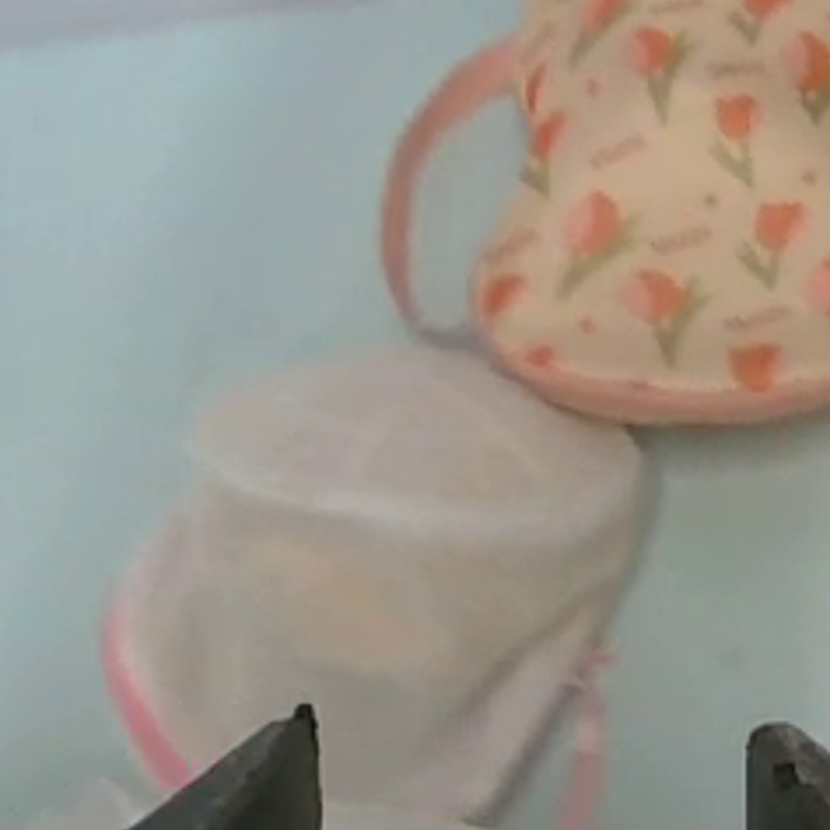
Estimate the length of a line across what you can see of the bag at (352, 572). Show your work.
True size ~ 17.0 cm
Edge pixels: (149, 545), (611, 608)
Size in the image = sqrt((611 - 149)**2 + (608 - 545)**2) = 466 px
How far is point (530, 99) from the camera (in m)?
0.564
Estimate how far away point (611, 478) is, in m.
0.465
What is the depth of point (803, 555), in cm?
47.1
